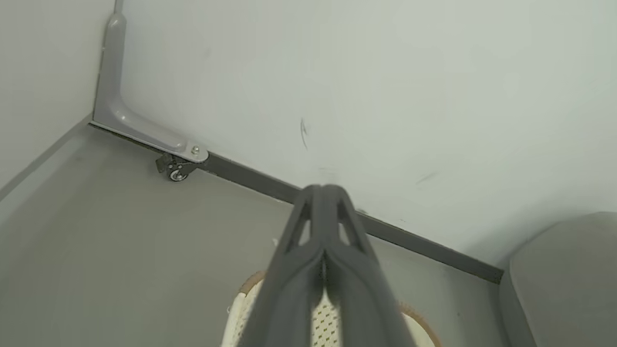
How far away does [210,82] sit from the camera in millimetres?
635

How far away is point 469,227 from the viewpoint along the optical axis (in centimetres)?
77.8

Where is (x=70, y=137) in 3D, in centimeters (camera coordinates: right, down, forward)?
(-36.1, -5.4, 58.8)

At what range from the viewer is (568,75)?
558mm

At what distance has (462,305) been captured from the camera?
768 mm

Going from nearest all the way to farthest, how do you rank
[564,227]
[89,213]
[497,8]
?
1. [497,8]
2. [89,213]
3. [564,227]

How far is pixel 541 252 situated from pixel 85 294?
747 mm

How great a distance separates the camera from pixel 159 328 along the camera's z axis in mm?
515

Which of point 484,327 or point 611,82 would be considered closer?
point 611,82

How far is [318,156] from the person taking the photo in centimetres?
70.8

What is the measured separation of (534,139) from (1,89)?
75.1 cm

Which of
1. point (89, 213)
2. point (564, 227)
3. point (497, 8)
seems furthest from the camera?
point (564, 227)

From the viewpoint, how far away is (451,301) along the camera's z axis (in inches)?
30.01

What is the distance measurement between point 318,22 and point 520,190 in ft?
1.61

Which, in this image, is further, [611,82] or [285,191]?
[285,191]

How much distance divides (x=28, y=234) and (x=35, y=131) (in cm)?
14.7

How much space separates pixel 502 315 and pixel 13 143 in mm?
888

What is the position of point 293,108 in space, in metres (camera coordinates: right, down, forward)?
(-0.025, -0.111, 0.652)

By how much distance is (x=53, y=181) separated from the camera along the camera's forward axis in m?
0.60

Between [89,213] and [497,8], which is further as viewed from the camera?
[89,213]

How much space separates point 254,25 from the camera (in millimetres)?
568

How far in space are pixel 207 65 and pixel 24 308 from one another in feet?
1.33

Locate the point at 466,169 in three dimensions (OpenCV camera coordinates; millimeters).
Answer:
(294, -7, 690)
